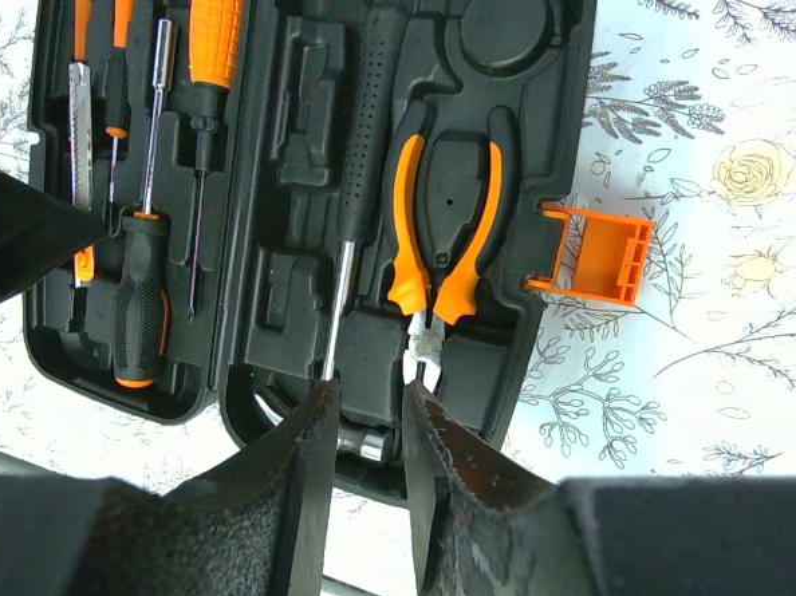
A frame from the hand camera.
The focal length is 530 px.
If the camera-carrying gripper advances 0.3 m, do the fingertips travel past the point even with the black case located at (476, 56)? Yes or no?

yes

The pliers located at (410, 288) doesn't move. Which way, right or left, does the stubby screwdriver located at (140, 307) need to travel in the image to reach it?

right

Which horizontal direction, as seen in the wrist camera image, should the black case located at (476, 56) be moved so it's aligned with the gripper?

left

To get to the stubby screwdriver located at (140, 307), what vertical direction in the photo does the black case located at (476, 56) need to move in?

down

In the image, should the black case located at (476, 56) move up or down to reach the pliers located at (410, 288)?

down

